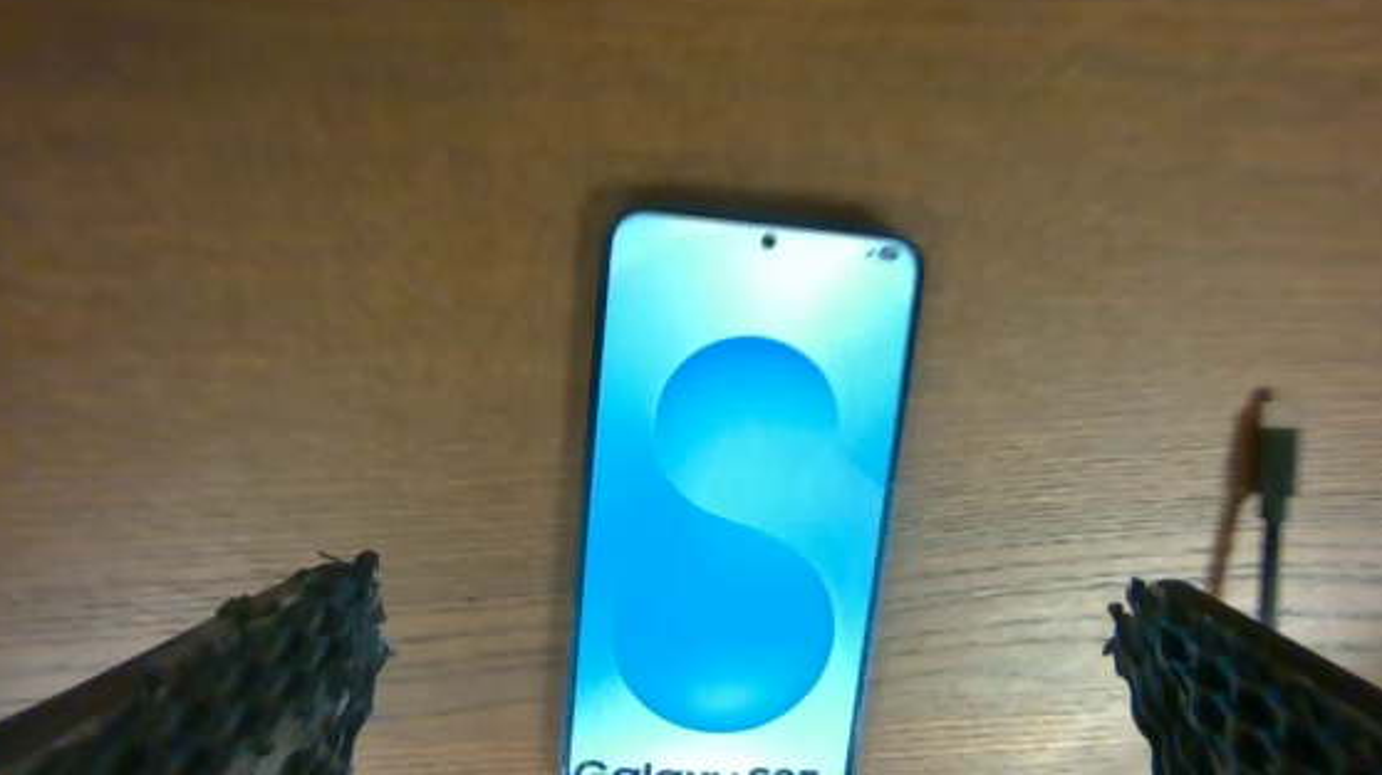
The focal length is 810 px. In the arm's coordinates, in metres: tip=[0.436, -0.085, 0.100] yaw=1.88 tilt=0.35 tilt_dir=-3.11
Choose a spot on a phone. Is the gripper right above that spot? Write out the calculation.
Phone: at (756, 313)
Spot straight below the gripper: (722, 421)
Error right in the picture ≈ 0.008 m
Error up in the picture ≈ 0.026 m
Picture right, in the arm's axes = (cos(yaw), sin(yaw)) = (cos(1.88), sin(1.88)) = (-0.304, 0.953)
Picture up, in the arm's axes = (-sin(yaw), cos(yaw)) = (-0.953, -0.304)
Move = error right · picture right + error up · picture up = 0.008 · (-0.304, 0.953) + 0.026 · (-0.953, -0.304) = (-0.027, 0.000) m
Target = tip + move = (0.436, -0.085) + (-0.027, 0.000) = (0.409, -0.085) m
Length of the move = √((-0.027)² + 0.000²) = 0.027 m
Lined up (within 0.02 m)? 0.027 ≥ 0.02, so no
